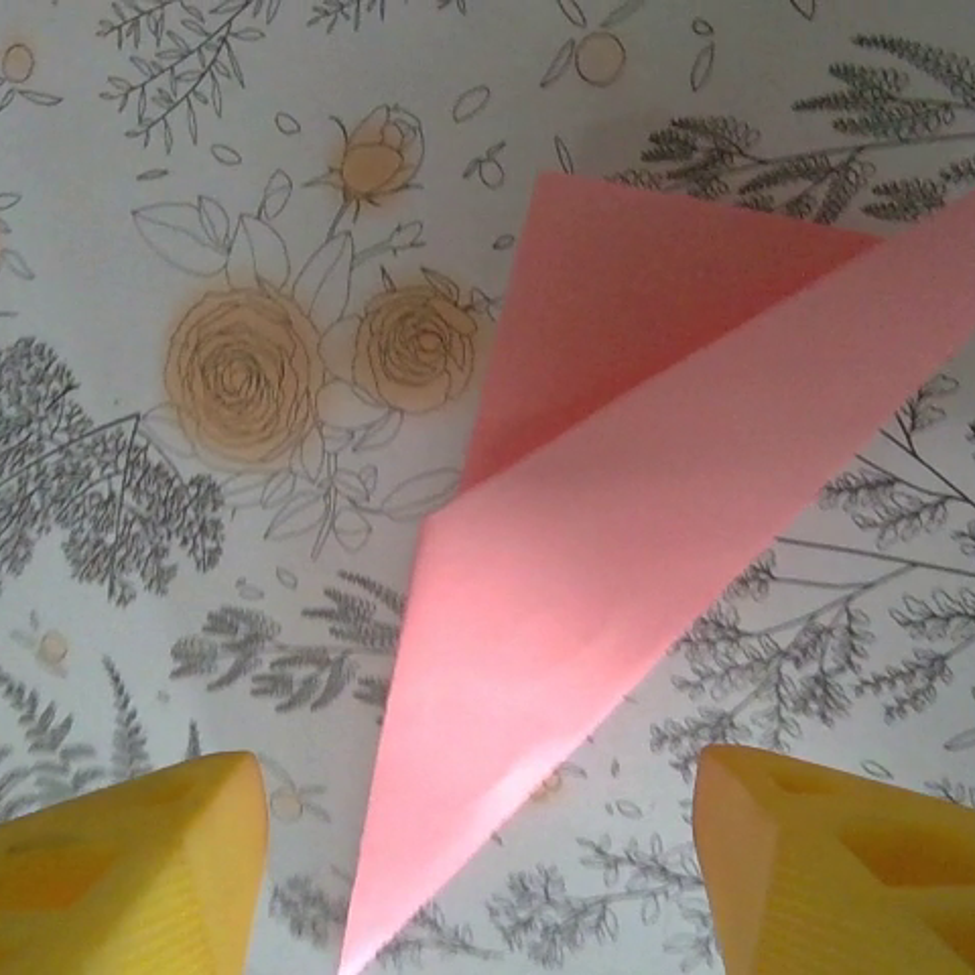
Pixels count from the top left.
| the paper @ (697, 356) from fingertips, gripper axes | 33 mm to the right, 39 mm up, 47 mm forward |
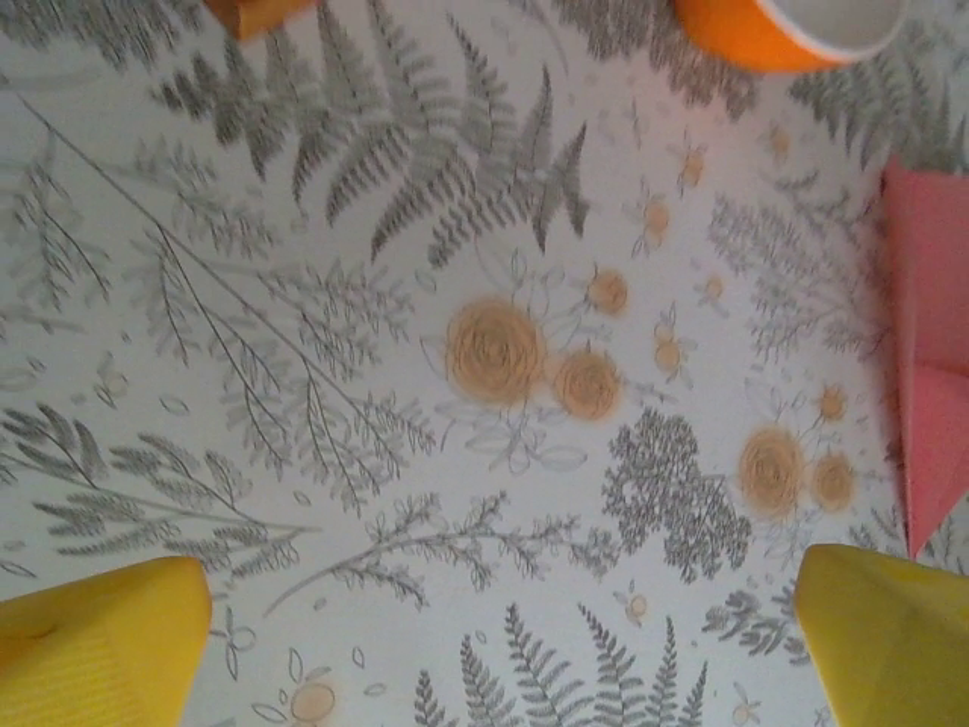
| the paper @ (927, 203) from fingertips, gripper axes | 243 mm to the right, 10 mm up, 265 mm forward |
